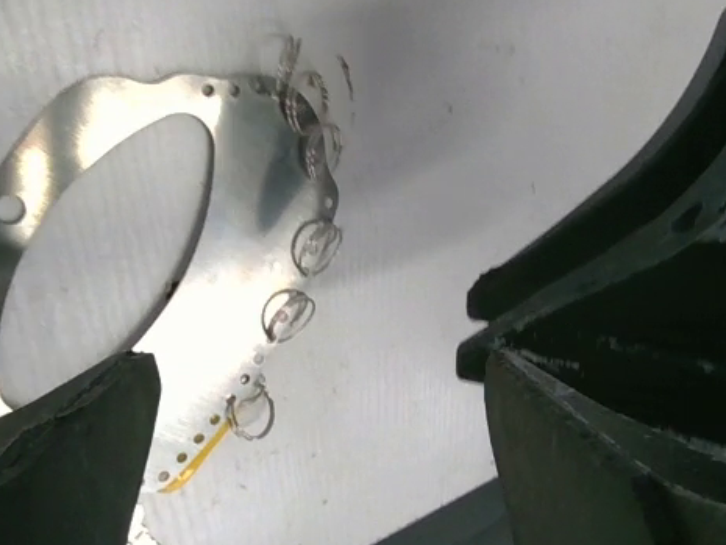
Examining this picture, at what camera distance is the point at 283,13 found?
0.254 m

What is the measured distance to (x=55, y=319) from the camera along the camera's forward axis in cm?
22.8

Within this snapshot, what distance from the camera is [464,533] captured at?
1.246ft

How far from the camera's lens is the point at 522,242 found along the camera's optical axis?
0.356m

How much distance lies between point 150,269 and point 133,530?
0.105 meters

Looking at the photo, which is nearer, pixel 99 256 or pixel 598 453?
pixel 598 453

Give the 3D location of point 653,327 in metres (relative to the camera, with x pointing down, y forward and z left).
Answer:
(0.013, 0.171, -0.071)

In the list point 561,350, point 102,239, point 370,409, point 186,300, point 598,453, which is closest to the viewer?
point 598,453

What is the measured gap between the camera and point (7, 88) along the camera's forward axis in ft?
0.675

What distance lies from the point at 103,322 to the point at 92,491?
14.1cm

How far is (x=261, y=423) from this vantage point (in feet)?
0.939

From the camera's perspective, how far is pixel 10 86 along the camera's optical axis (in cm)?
20.6

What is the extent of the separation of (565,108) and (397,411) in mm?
176

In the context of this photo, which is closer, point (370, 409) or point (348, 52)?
point (348, 52)

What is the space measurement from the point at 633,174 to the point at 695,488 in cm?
10.5

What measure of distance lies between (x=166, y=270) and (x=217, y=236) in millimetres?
24

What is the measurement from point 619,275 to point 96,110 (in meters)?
0.170

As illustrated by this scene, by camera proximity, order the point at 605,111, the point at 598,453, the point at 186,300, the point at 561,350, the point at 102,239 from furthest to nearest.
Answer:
the point at 605,111 > the point at 186,300 > the point at 102,239 > the point at 561,350 > the point at 598,453

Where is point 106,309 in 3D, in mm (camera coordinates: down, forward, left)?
(13, 238, 92)

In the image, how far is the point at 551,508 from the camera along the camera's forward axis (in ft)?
0.348

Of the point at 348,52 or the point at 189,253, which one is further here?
the point at 348,52

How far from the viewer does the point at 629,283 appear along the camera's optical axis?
0.557ft

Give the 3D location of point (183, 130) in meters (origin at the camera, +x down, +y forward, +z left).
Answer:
(-0.051, 0.241, 0.065)
